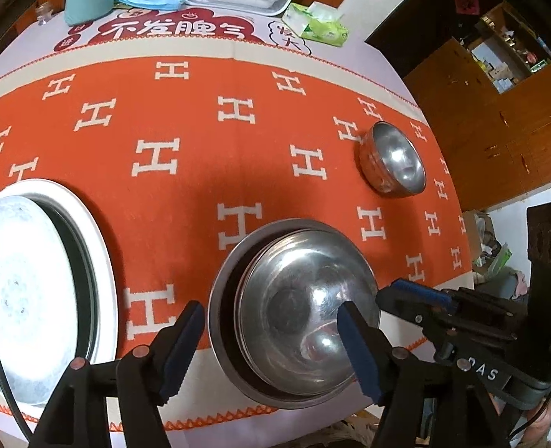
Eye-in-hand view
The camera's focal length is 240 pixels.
Question: How far does the camera sit from pixel x=345, y=401?
Answer: 205 millimetres

Question: Which is the more faraway one, pixel x=443, y=270 or pixel x=107, y=252?
Answer: Pixel x=443, y=270

Question: Say the depth of pixel x=183, y=247.
Answer: 195 millimetres

Question: What's the depth to pixel x=446, y=323?
Answer: 99 millimetres

